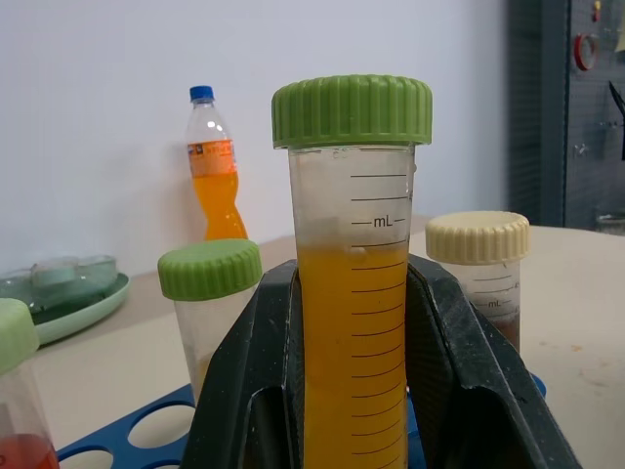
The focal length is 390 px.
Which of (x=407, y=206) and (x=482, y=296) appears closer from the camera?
(x=407, y=206)

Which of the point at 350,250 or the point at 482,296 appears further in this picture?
the point at 482,296

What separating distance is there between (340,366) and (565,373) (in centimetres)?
22.0

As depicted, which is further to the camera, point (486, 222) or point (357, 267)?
point (486, 222)

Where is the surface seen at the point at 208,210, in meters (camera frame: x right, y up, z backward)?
(-0.150, 0.038, -0.545)

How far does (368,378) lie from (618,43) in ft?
4.986

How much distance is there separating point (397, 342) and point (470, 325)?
2.1 centimetres

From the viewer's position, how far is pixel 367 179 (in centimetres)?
7.5

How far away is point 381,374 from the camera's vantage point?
0.084 meters

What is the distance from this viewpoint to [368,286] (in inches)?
3.09

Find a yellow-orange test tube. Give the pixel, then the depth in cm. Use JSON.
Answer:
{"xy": [354, 321], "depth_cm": 8.0}

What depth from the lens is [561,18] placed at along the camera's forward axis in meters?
1.029

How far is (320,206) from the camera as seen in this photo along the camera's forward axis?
0.078 m

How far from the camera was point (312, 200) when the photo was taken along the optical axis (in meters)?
0.079

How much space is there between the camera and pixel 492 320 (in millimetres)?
140

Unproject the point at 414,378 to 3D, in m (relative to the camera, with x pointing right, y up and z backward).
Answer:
(0.021, -0.030, -0.080)

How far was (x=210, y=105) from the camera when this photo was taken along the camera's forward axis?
52.7cm

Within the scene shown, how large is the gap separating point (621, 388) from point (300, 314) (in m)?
0.233
